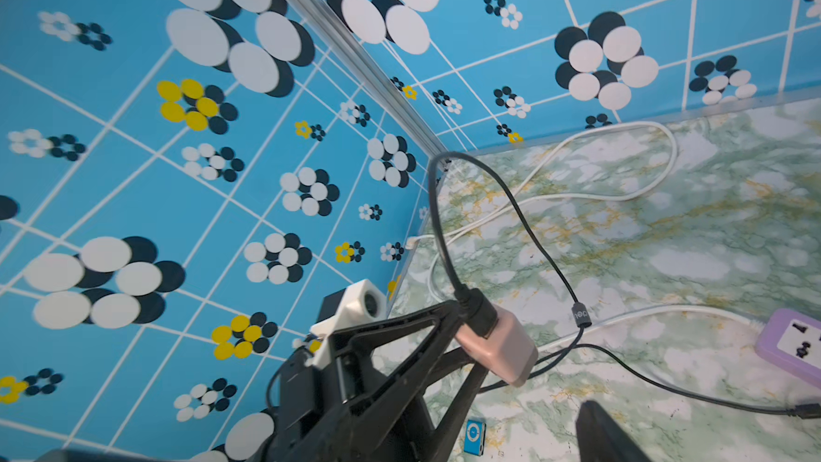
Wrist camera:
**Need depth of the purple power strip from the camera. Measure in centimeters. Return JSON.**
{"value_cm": 30.2}

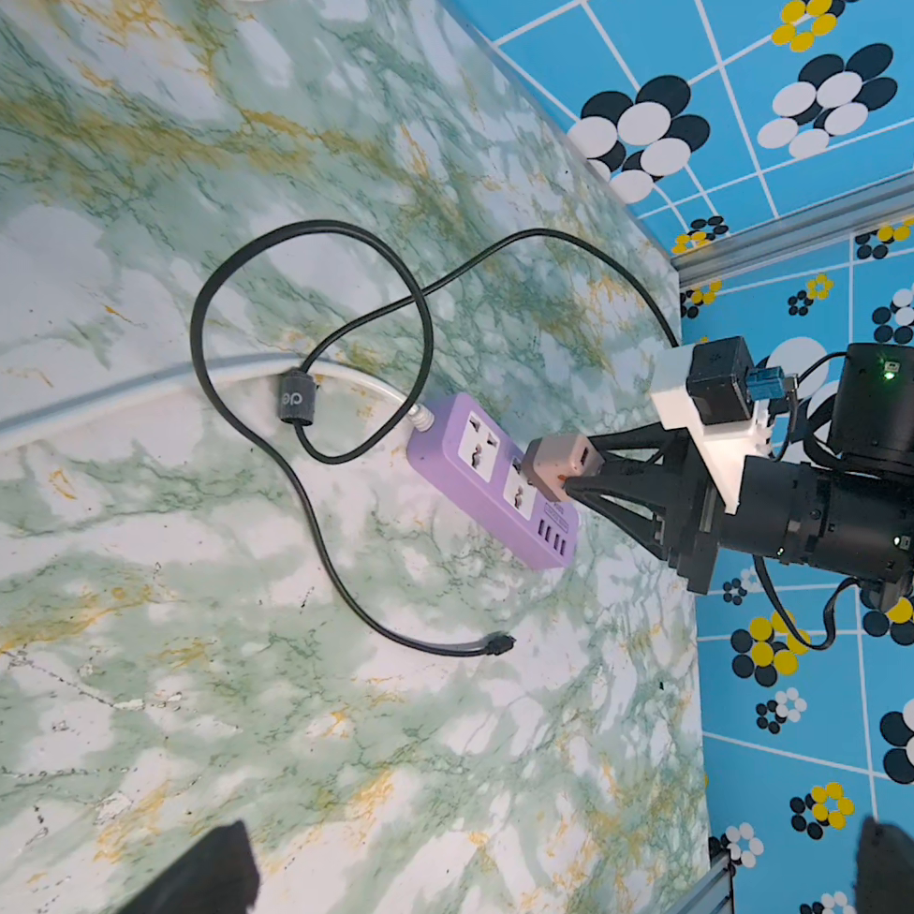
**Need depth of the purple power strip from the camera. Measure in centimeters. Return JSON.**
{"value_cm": 40.0}

